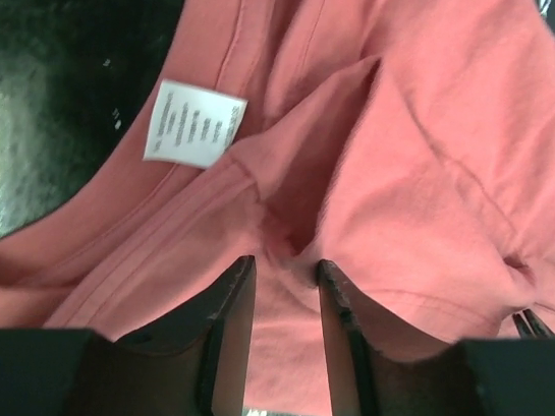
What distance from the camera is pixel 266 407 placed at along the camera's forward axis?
18.3 cm

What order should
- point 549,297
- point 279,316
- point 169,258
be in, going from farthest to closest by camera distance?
point 549,297 > point 279,316 > point 169,258

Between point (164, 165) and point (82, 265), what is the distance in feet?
0.150

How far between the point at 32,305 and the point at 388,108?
0.466ft

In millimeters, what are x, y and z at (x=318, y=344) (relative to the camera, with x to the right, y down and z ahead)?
(19, 65, 187)

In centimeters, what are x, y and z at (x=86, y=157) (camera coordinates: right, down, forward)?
(-6.3, -1.7, 13.2)

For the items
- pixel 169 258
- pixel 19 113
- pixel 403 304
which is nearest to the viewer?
pixel 19 113

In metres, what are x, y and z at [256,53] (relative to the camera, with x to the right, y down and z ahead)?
(-0.007, -0.053, 0.136)

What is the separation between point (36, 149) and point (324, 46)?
0.101 metres

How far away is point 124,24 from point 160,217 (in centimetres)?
6.1

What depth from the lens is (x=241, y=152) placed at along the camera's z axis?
138 mm

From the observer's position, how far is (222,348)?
7.4 cm

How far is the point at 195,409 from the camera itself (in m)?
0.060

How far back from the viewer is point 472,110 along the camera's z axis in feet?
0.573

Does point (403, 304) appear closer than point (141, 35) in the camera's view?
No

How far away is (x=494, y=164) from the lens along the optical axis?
0.659 ft

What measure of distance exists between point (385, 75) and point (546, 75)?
0.094 meters

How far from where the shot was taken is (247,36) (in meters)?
0.134

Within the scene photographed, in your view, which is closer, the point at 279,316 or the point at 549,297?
the point at 279,316

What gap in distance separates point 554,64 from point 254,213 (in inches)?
6.14

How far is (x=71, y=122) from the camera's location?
0.126 metres

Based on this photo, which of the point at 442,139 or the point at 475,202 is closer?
the point at 442,139

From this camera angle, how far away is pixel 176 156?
0.442 feet
